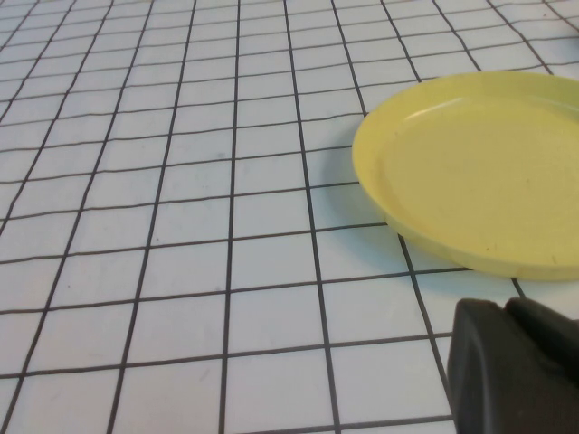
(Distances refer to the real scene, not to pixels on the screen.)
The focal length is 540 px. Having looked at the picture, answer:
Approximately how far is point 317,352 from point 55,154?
10.41 inches

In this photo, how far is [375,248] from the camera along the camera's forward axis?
0.304 metres

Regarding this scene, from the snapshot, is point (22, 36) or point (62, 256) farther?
point (22, 36)

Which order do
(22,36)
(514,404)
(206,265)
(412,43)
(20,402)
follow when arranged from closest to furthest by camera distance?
1. (514,404)
2. (20,402)
3. (206,265)
4. (412,43)
5. (22,36)

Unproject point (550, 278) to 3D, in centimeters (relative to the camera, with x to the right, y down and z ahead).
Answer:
(12.5, 2.6, 26.0)

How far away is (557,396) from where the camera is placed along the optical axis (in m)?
0.078

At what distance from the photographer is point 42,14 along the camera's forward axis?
2.049 feet

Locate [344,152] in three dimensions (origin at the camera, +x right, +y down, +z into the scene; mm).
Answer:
(40, -49, 373)

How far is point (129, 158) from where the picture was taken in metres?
0.395

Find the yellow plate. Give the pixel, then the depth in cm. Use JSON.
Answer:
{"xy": [381, 194], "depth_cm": 32.8}

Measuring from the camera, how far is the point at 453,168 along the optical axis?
1.120 ft

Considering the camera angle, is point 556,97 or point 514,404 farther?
point 556,97

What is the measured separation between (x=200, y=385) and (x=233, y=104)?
25.0cm

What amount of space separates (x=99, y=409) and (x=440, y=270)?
18.0cm

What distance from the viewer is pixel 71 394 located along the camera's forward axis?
0.845 ft

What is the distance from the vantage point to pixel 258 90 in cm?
44.7

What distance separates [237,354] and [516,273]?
5.47 inches

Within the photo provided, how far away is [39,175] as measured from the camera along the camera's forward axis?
392 millimetres
